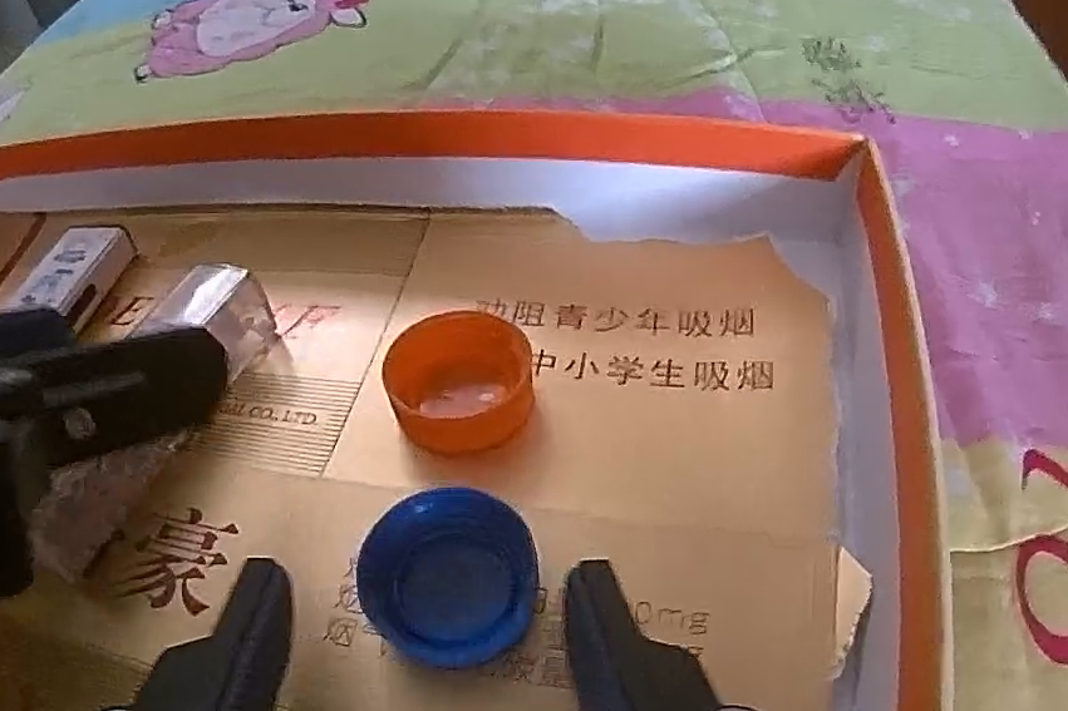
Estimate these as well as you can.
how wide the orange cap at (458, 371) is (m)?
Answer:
0.030
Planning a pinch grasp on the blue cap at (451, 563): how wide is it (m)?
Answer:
0.030
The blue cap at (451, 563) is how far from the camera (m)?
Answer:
0.132
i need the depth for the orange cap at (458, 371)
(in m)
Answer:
0.164
